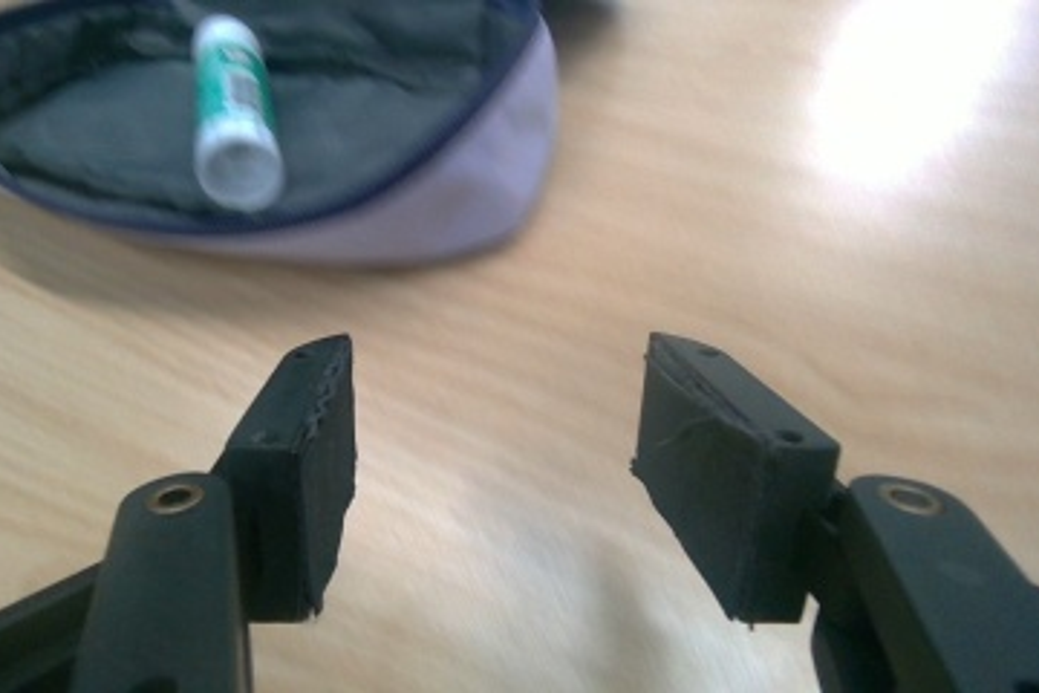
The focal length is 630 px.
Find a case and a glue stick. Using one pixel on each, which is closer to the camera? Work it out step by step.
Case: pixel (443, 203), depth ≈ 17.1 cm
Glue stick: pixel (232, 111), depth ≈ 19.6 cm
Depths: 17.1 < 19.6
Closer to the camera: case
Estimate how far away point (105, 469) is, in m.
0.153
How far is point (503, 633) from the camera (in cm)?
12.1
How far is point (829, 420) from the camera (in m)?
0.144
